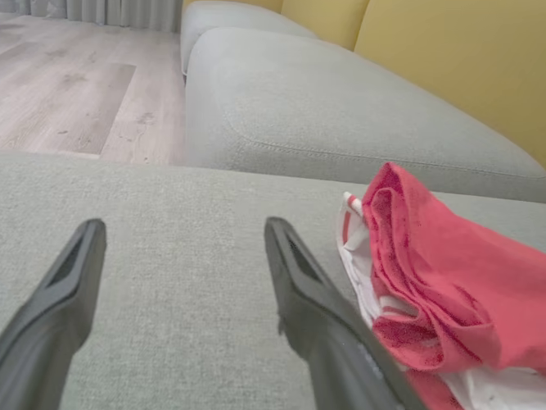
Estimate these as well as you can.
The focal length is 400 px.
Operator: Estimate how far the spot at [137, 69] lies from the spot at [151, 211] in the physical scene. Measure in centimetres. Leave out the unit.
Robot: 200.4
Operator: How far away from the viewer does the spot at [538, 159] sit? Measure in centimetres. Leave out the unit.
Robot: 82.4
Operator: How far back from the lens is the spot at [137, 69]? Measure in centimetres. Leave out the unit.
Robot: 203.9
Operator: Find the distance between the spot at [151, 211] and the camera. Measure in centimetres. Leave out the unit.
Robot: 28.4
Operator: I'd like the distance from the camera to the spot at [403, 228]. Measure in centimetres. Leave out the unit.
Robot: 22.3
